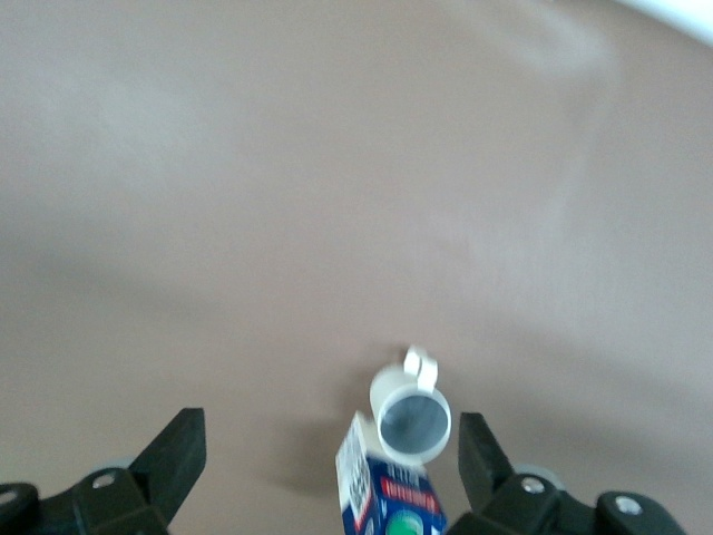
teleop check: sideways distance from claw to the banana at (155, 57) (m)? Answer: Can't see any banana.
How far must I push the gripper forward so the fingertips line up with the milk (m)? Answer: About 0.237 meters.
